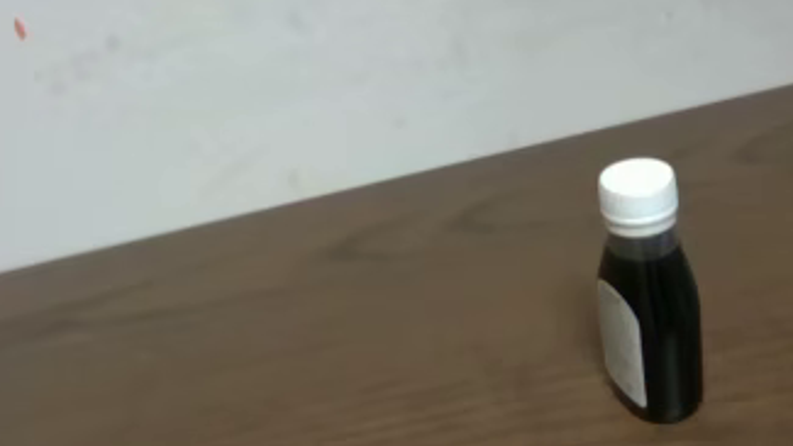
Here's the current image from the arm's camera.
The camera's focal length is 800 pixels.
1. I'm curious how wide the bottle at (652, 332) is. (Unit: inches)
1.6
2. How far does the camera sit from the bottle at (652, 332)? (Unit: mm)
319
